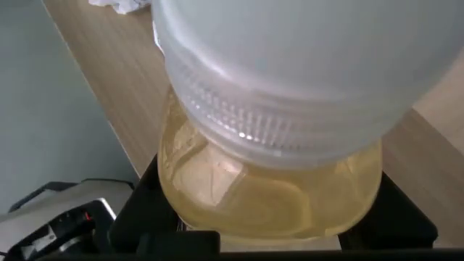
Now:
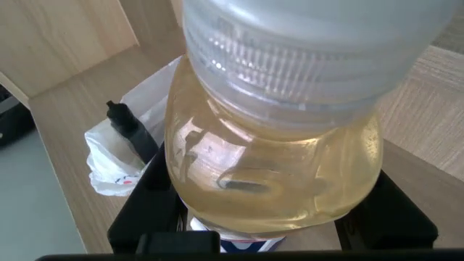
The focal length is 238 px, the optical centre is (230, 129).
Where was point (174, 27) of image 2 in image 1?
out of view
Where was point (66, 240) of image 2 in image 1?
[28, 100]
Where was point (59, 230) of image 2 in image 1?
[21, 90]
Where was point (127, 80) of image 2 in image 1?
out of view
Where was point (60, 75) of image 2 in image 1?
out of view
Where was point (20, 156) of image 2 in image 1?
out of view
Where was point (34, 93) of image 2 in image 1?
out of view
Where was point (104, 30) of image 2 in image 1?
out of view
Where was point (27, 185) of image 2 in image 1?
out of view
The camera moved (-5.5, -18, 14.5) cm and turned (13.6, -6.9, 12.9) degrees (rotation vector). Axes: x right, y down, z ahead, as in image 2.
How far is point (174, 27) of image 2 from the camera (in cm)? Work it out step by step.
In image 1: out of view, so can't triangulate
Depth by eye ≈ 76.8 cm
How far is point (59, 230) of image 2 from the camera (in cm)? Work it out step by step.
In image 1: (21, 90)
Lens distortion: small
Corrected for the turn = (21, 90) rotated by (-13.6, 6.9, -12.9) degrees = (68, 188)
Disparity in y = 188 − 230 = -42 px
Pixels from centre = 188 − 129 = 59 px
Depth = (focal length × move down − pixels from centre × move ahead) / disparity = (238 × (-18) − 59 × 14.5) / (-42) = (-4284 − 855.5) / (-42) = -5139.5 / (-42) = 122.4 cm
